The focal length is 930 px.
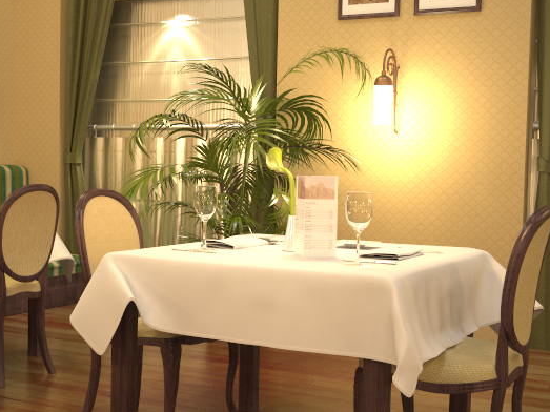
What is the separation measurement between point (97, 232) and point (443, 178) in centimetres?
277

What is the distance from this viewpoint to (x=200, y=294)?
2936mm

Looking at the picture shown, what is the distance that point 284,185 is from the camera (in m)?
6.03

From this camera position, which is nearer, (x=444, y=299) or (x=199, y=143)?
(x=444, y=299)

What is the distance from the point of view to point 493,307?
11.4 ft

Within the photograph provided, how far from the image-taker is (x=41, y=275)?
455 cm

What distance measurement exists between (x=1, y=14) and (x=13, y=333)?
2.83 meters

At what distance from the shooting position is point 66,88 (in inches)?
281

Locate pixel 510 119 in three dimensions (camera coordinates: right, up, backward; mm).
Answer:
(1394, 514, -5631)

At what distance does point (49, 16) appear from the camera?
7172 millimetres

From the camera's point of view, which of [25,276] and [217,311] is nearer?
[217,311]

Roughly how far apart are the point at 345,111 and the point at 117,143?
1.98 m

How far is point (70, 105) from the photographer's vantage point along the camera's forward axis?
7124 mm

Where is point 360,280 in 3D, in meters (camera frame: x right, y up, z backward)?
(0.24, -0.21, -2.71)

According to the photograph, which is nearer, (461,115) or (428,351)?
(428,351)

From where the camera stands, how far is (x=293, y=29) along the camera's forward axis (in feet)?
20.5

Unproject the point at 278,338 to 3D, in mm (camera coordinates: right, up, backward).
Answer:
(9, -402, -2817)

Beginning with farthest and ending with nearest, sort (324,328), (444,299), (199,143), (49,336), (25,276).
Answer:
1. (199,143)
2. (49,336)
3. (25,276)
4. (444,299)
5. (324,328)

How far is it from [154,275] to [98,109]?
176 inches

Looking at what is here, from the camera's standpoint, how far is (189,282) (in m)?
2.95

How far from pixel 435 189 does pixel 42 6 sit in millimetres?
3437

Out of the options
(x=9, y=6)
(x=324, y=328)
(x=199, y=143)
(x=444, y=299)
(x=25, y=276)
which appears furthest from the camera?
(x=9, y=6)

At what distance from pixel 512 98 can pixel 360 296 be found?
10.7 feet
